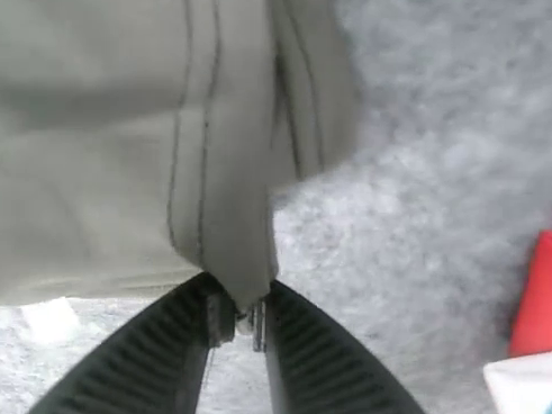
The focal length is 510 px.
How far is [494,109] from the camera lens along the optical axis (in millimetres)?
143

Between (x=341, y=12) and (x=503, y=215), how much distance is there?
83mm

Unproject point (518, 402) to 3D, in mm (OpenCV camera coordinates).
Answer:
(80, 65, 170)

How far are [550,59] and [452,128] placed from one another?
30 millimetres

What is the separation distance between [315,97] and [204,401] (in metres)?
0.145

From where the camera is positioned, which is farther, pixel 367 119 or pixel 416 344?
pixel 416 344

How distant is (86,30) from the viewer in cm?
12.7

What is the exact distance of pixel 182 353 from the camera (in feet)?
0.331

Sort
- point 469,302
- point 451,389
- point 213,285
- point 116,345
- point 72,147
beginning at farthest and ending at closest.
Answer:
point 451,389
point 469,302
point 72,147
point 213,285
point 116,345

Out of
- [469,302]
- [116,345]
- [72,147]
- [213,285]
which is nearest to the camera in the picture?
[116,345]

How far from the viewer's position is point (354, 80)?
13.9 centimetres

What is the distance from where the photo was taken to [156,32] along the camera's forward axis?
0.127 meters

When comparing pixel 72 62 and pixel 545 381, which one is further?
pixel 545 381

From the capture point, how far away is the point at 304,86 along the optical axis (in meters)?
0.132

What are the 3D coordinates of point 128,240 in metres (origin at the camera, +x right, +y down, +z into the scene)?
(-0.046, 0.010, 0.159)

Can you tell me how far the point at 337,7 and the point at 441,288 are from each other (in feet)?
0.340

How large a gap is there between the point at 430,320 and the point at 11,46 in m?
0.161

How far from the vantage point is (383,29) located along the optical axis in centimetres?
13.3

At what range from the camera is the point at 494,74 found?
0.138m

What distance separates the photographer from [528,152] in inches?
5.90

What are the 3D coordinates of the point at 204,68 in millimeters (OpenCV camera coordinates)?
(-19, -36, 131)

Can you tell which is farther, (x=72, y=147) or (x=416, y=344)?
(x=416, y=344)

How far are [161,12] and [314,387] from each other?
9.4 centimetres
